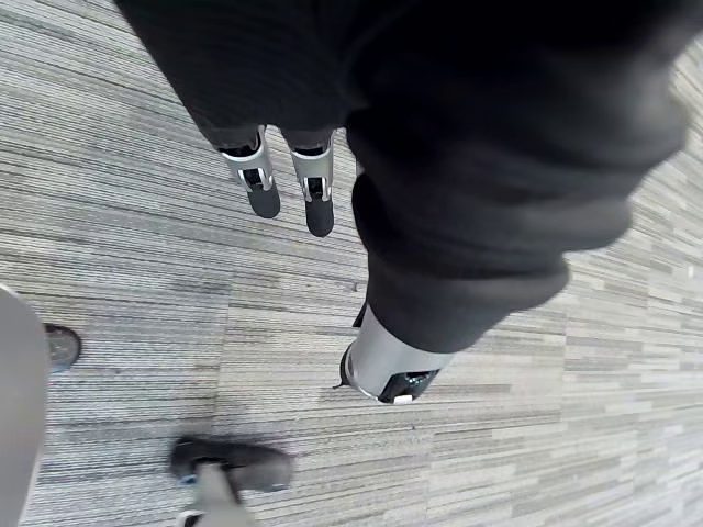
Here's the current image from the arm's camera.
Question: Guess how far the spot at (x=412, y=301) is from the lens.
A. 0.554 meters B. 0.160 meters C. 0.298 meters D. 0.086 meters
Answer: D

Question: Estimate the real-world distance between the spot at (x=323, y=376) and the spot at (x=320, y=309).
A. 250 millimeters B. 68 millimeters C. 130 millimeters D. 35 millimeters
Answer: C

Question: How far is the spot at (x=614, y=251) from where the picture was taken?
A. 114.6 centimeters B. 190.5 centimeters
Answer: A

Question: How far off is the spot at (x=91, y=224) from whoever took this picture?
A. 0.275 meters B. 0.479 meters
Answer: B

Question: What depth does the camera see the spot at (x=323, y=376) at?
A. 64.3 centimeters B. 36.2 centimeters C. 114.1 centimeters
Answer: A

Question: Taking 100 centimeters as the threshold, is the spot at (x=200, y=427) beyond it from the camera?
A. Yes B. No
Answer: B

